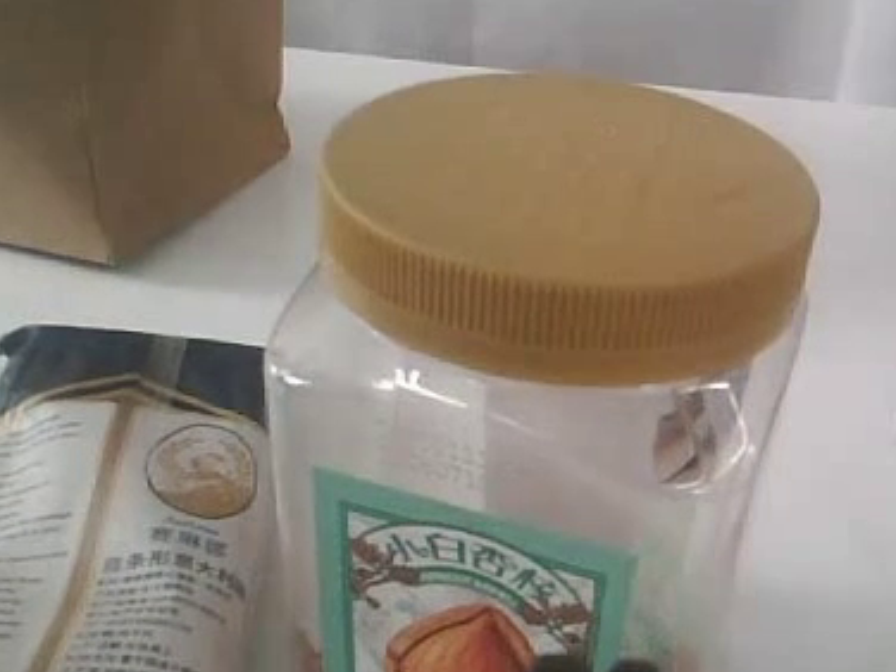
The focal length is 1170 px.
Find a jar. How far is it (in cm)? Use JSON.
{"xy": [530, 363], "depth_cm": 17.8}
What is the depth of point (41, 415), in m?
0.35
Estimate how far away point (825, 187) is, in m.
0.62
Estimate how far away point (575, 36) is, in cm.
73.5
